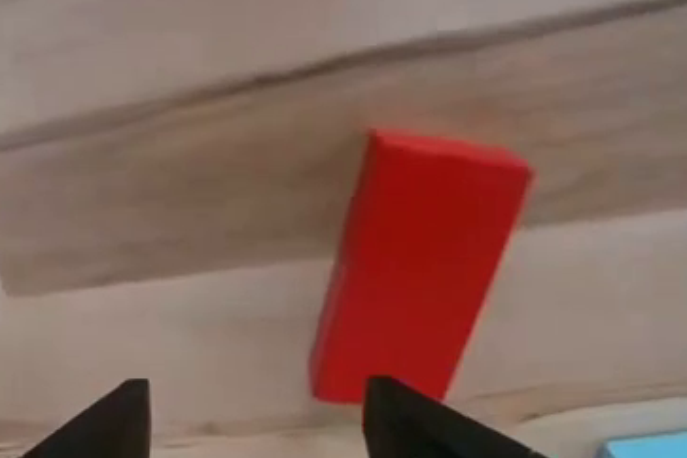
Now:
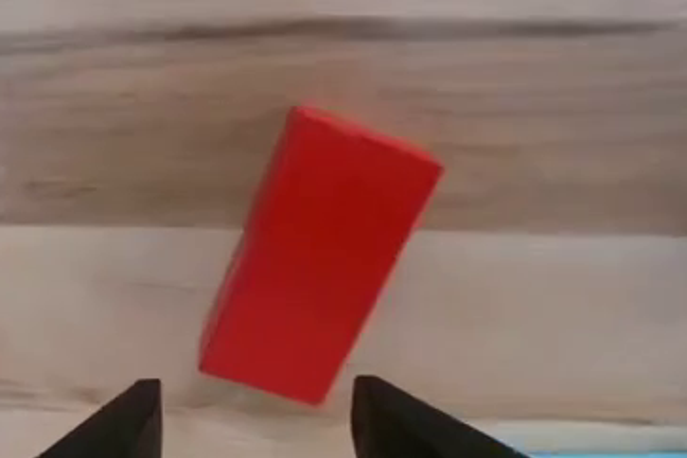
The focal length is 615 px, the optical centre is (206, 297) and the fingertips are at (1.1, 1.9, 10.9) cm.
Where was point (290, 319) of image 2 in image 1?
[397, 335]
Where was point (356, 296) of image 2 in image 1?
[464, 303]
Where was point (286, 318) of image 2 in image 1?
[394, 335]
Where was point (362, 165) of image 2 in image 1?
[451, 181]
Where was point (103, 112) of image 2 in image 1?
[187, 169]
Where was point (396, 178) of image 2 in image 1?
[486, 186]
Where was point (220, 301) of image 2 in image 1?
[323, 326]
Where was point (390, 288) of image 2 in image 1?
[499, 287]
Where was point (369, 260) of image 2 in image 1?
[470, 265]
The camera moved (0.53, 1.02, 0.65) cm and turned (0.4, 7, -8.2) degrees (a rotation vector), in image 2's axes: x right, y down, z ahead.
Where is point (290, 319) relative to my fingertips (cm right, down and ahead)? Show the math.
Match in image 1: (397, 335)
Lens distortion: small
Corrected for the turn = (397, 335) rotated by (-0.4, -7, 8.2) degrees = (310, 359)
Disparity in y = 359 − 319 = 40 px
Pixels from centre = 359 − 297 = 62 px
Depth = (focal length × move down − pixels from centre × move ahead) / disparity = (615 × 1.02 − 62 × 0.65) / 40 = (627.3 − 40.3) / 40 = 587 / 40 = 14.7 cm
Right of the camera = (x − centre x) × depth / focal length = (290 − 206) × 14.7 / 615 = 2.0 cm
Down from the camera = (y − centre y) × depth / focal length = (319 − 297) × 14.7 / 615 = 0.5 cm
From the fingertips = (right, down, depth) − fingertips = (2.0, 0.5, 14.7) − (1.1, 1.9, 10.9) = (0.9, -1.4, 3.8) cm
Between the fingers? no
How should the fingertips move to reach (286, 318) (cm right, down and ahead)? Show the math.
Match in image 1: (394, 335)
Lens distortion: small
Corrected for the turn = (394, 335) rotated by (-0.4, -7, 8.2) degrees = (307, 359)
Disparity in y = 359 − 318 = 41 px
Pixels from centre = 359 − 297 = 62 px
Depth = (focal length × move down − pixels from centre × move ahead) / disparity = (615 × 1.02 − 62 × 0.65) / 41 = (627.3 − 40.3) / 41 = 587 / 41 = 14.3 cm
Right of the camera = (x − centre x) × depth / focal length = (286 − 206) × 14.3 / 615 = 1.9 cm
Down from the camera = (y − centre y) × depth / focal length = (318 − 297) × 14.3 / 615 = 0.5 cm
From the fingertips = (right, down, depth) − fingertips = (1.9, 0.5, 14.3) − (1.1, 1.9, 10.9) = (0.8, -1.4, 3.4) cm
Between the fingers? no
